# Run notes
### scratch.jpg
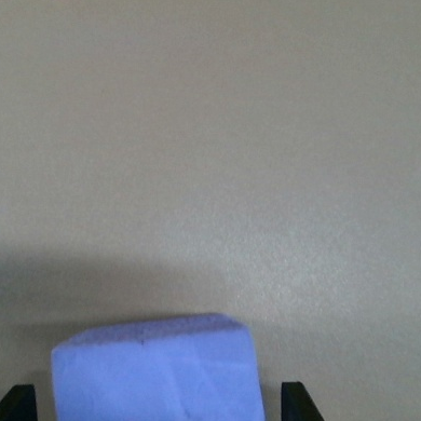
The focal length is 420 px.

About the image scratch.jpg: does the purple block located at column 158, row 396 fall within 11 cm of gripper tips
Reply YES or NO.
YES.
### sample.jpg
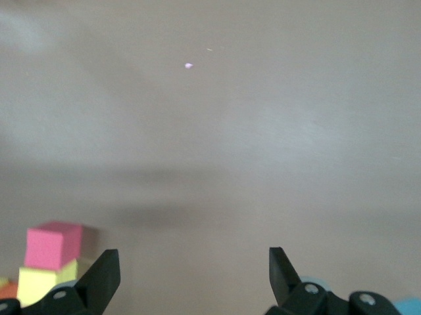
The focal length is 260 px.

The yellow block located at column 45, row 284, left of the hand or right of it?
Left.
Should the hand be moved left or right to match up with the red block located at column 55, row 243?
Left.
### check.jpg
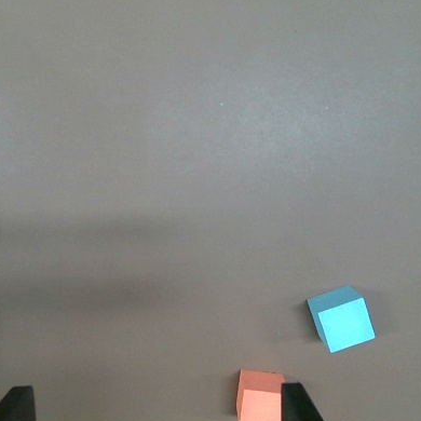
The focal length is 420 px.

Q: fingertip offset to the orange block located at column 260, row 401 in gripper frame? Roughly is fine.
Right: 11 cm, down: 21 cm, forward: 38 cm.
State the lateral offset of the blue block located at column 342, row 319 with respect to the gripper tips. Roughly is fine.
Right: 22 cm.
